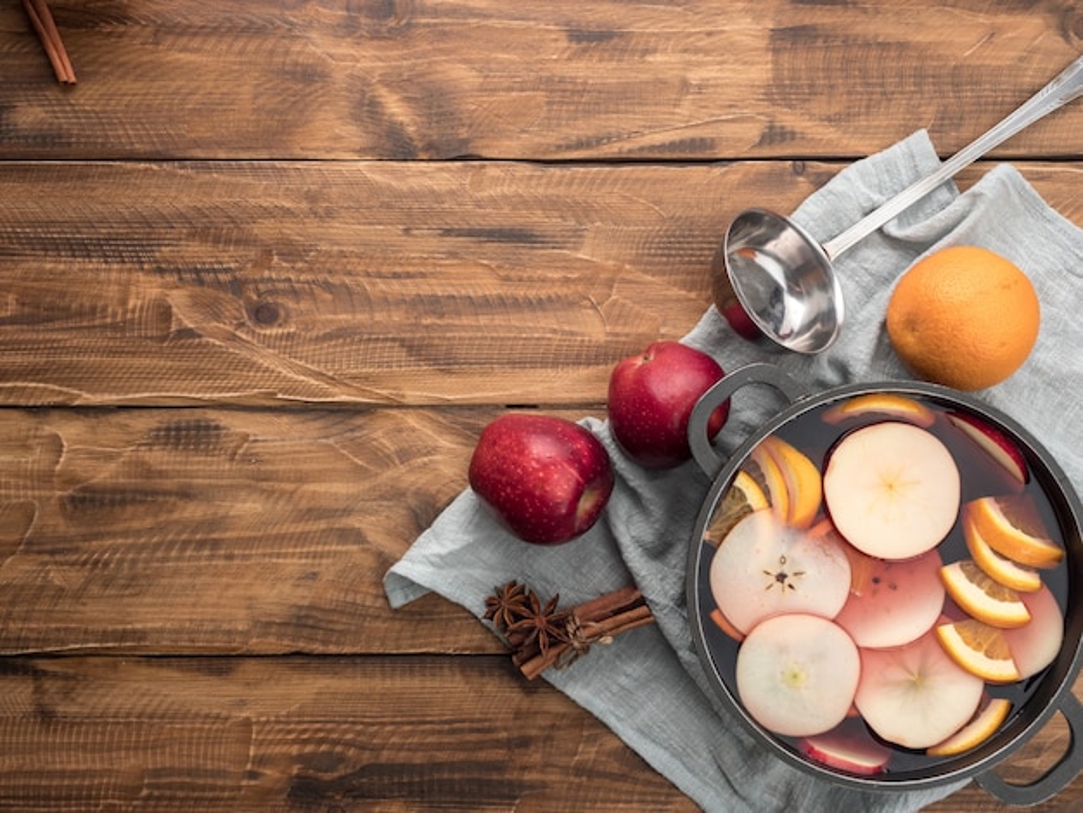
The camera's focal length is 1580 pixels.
(1) From where this photo was taken, how far away is the red apple located at (542,476), in centimeters? Roughly is fine.
Solution: 82 centimeters
(2) delta depth the point at (611,151) vs the orange slice located at (881,409), in centimeters? Roughly is fine.
Solution: 12 centimeters
(3) what is distance of the cinnamon stick located at (583,630) to the camera
[centimeters] Roughly is fine.
Solution: 85 centimeters
(4) Distance of the star anise located at (540,625) from the lens, in centimeters? Roughly is fine.
Solution: 86 centimeters
(5) From the viewpoint of this shot, is the apple slice located at (891,490) under 100 centimeters away? Write 1 for yes and 0 for no.
Solution: 1
(6) how far away is the whole orange from the camera in this shot
[centimeters] Roughly is fine.
Solution: 80 centimeters
(7) The point at (185,144) closer than 40 centimeters to the lens? Write 1 for yes and 0 for no.
Solution: 0
(8) The point at (213,135) — depth, in centimeters? Roughly is fine.
Solution: 90 centimeters
